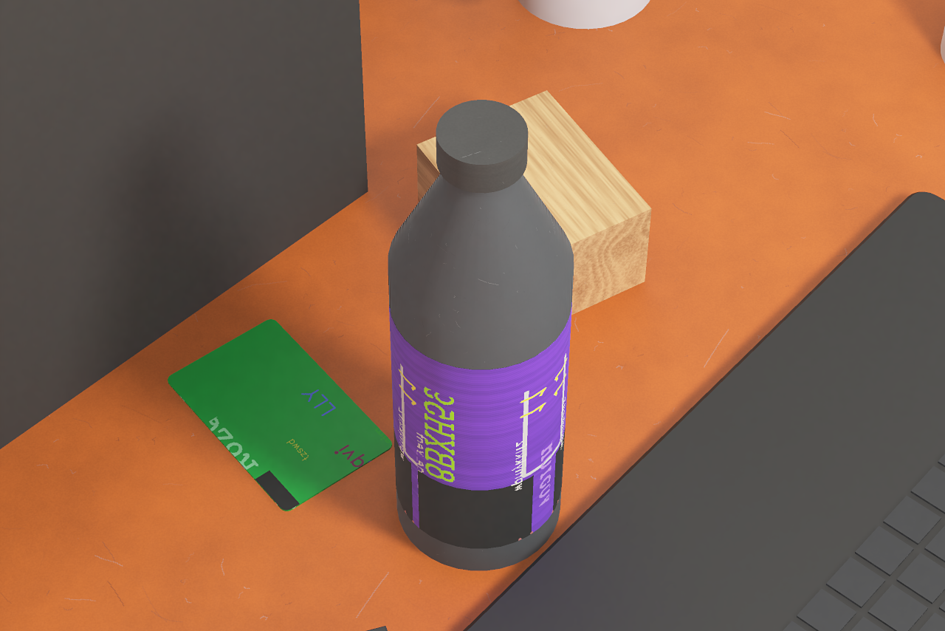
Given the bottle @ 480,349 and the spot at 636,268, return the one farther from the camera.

the spot at 636,268

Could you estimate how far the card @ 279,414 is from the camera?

approximately 35.9 inches

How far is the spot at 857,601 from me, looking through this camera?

approximately 33.1 inches

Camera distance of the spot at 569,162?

approximately 37.2 inches

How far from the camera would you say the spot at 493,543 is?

approximately 33.5 inches

